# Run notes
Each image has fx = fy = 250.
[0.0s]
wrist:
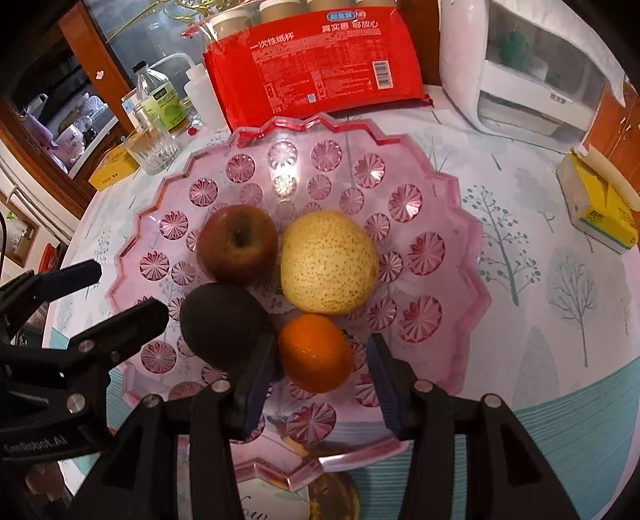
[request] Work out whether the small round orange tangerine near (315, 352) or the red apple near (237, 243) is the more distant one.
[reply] red apple
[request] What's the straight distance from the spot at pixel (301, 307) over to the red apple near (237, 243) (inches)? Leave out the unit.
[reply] 2.6
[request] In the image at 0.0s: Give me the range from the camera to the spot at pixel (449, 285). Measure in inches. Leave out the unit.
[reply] 4.8
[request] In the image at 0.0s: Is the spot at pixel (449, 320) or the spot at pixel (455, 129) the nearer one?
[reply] spot at pixel (449, 320)
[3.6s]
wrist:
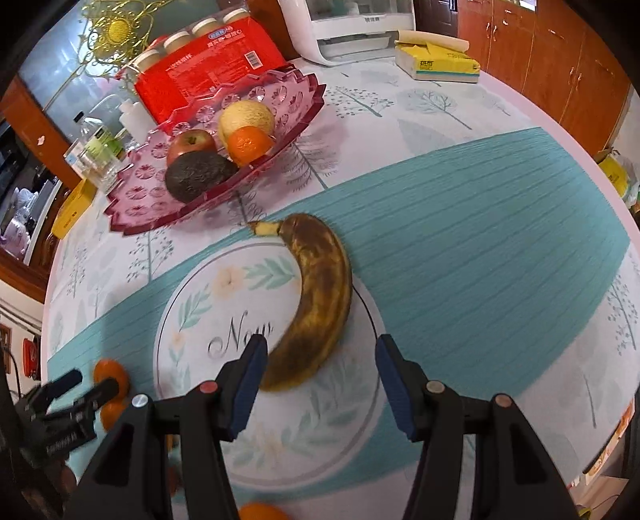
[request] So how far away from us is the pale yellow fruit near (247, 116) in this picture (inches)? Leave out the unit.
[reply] 7.8
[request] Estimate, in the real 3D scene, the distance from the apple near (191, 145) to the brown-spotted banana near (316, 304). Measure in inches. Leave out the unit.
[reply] 9.1
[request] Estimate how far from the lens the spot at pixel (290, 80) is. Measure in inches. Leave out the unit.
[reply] 9.0
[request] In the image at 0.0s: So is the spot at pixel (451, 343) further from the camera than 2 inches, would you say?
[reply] Yes
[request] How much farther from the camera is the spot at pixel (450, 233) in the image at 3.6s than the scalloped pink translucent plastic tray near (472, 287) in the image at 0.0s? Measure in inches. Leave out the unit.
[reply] 2.7
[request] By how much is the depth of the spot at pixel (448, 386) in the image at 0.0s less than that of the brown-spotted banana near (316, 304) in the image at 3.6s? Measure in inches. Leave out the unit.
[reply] 2.1
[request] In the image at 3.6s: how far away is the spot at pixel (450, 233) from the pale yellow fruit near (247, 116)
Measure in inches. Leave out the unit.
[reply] 8.6
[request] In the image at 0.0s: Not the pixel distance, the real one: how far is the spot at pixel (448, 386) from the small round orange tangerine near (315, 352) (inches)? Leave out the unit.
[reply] 2.5
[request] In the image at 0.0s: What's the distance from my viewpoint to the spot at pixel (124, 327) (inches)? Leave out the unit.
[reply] 2.9
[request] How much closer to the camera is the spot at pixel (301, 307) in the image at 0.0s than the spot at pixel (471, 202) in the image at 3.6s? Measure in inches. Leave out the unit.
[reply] 1.8
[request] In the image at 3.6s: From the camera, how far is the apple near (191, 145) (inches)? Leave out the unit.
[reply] 8.6
